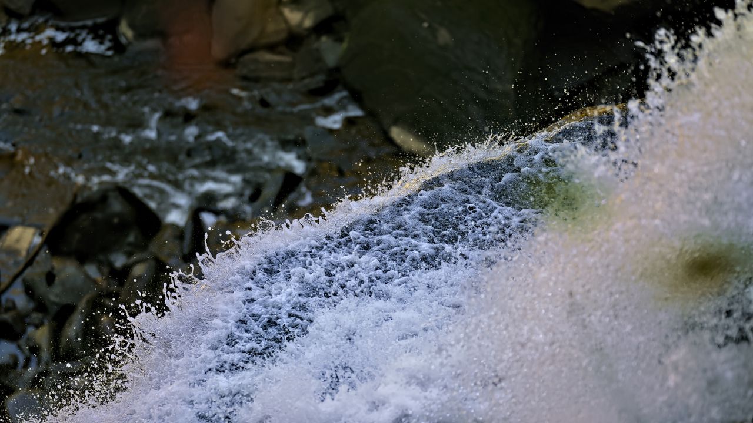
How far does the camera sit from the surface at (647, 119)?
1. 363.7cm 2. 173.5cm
1
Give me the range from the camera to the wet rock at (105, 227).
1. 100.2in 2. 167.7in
2
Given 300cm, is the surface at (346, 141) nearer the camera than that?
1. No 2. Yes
1
